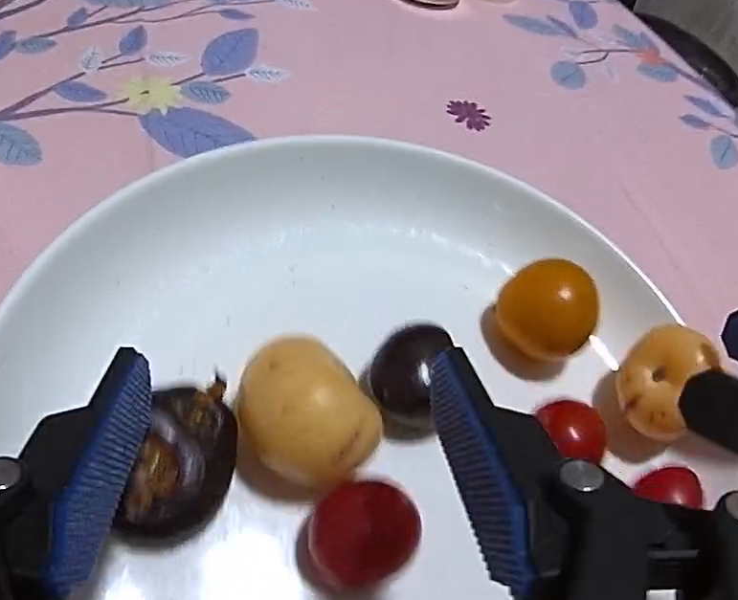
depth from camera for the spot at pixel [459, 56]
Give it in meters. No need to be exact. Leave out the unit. 0.36
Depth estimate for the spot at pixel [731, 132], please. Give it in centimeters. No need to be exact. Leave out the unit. 38
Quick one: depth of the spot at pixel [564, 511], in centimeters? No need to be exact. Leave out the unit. 8
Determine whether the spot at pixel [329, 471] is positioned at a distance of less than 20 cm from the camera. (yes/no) yes
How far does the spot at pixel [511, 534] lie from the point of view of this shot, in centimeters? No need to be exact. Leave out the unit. 8
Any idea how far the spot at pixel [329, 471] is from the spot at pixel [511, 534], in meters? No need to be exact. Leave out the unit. 0.08
